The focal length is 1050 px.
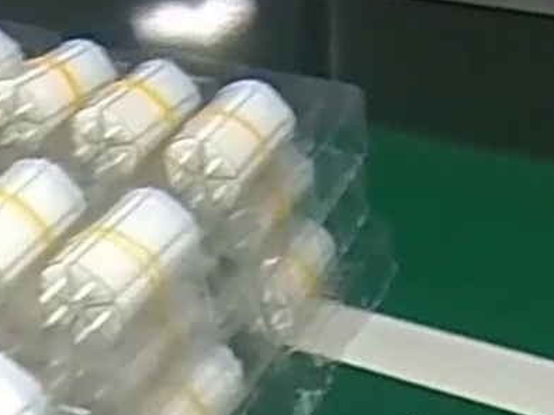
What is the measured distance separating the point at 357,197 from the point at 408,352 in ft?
0.266

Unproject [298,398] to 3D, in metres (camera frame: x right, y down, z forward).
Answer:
(0.010, 0.087, 0.475)

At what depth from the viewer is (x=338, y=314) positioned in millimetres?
523

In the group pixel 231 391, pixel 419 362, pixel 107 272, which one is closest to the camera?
pixel 107 272

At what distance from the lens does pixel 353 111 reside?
1.639 feet

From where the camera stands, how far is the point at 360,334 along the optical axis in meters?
0.515

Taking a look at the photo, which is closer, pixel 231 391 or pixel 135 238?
pixel 135 238

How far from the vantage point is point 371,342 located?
51.1cm

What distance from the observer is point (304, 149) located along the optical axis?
50.7cm

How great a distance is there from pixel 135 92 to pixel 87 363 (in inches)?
5.21

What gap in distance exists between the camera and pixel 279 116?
0.471 metres

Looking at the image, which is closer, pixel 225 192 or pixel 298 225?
pixel 225 192

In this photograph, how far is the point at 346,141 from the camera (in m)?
0.504

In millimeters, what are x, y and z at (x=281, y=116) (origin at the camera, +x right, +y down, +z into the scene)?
(2, -41, 472)

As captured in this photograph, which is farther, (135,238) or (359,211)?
(359,211)

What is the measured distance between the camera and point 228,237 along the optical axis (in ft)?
1.518

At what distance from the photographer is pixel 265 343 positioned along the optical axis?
19.20 inches

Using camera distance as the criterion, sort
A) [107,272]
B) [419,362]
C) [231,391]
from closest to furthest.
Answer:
[107,272] < [231,391] < [419,362]

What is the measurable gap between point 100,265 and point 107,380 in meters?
0.057

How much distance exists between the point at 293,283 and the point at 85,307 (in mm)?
154

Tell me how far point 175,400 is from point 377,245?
0.164m

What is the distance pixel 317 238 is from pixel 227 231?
0.065m

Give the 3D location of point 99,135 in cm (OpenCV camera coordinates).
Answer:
(-7.9, -3.2, 46.6)
